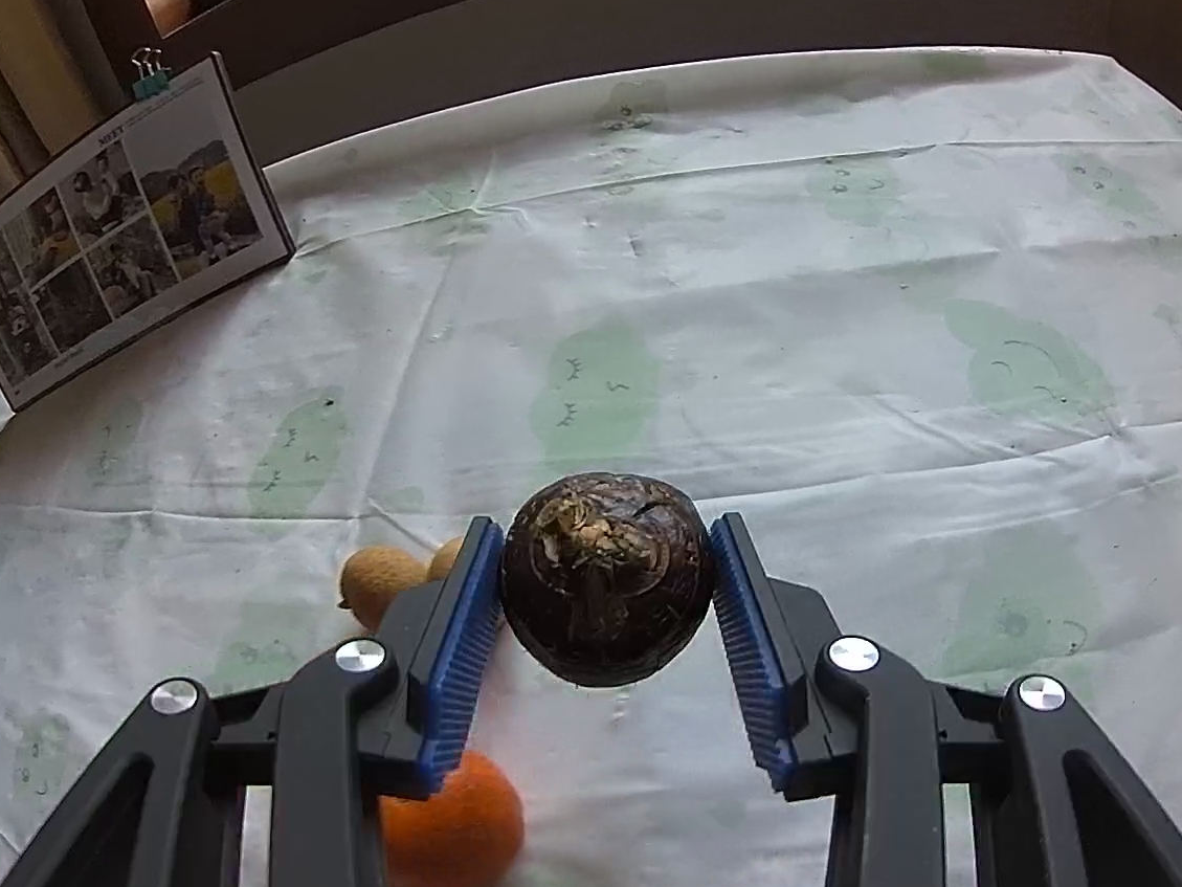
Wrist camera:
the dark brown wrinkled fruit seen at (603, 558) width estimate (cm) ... 3.5
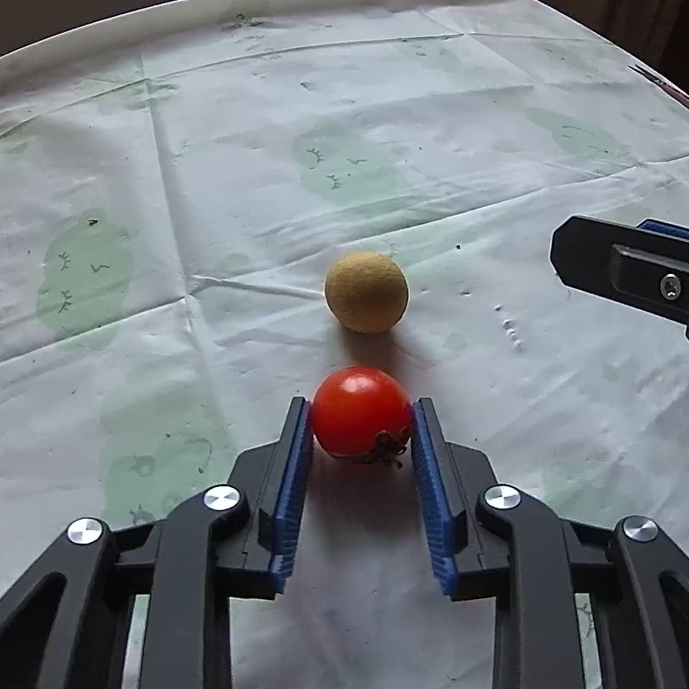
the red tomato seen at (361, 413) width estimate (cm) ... 2.6
